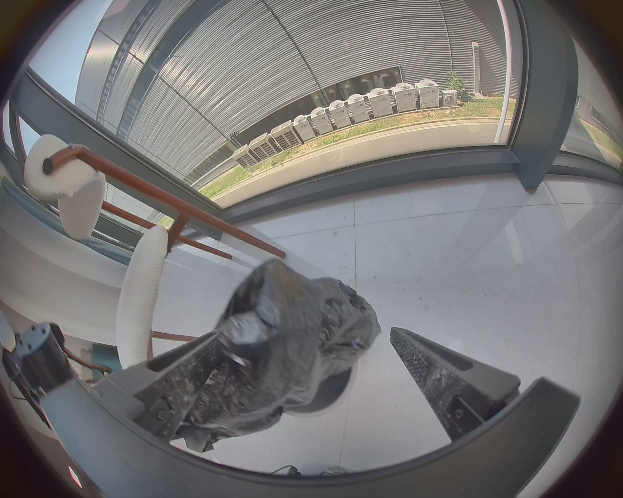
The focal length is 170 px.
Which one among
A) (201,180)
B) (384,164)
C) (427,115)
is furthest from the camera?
(201,180)

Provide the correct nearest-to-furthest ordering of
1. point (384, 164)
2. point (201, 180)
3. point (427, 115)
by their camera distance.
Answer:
point (427, 115) → point (384, 164) → point (201, 180)

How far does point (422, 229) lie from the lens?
451 millimetres

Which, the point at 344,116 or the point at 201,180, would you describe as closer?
the point at 344,116

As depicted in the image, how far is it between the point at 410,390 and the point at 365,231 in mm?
484

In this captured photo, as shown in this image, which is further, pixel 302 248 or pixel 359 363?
pixel 302 248

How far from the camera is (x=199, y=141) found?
20.53 inches

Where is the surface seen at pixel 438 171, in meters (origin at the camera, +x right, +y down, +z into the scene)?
(0.424, -0.260, 0.442)

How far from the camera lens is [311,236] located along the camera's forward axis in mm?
630

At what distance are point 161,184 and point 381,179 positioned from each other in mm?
987

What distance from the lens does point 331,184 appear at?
610mm

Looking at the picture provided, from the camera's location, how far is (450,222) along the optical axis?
0.413 m

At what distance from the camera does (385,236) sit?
50.0 centimetres

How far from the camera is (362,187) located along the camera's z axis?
0.580 metres

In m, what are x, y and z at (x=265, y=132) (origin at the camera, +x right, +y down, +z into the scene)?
(-0.159, -0.416, 0.510)

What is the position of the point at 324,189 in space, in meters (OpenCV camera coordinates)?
(0.054, -0.231, 0.618)

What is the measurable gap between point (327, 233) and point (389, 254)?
227mm

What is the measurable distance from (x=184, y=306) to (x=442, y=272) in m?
1.328

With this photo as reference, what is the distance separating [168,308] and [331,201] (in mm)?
1388

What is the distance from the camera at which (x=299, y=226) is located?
677mm

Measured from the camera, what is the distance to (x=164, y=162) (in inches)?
23.28

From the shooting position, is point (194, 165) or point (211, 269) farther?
point (211, 269)

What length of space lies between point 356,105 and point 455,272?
55.4 cm
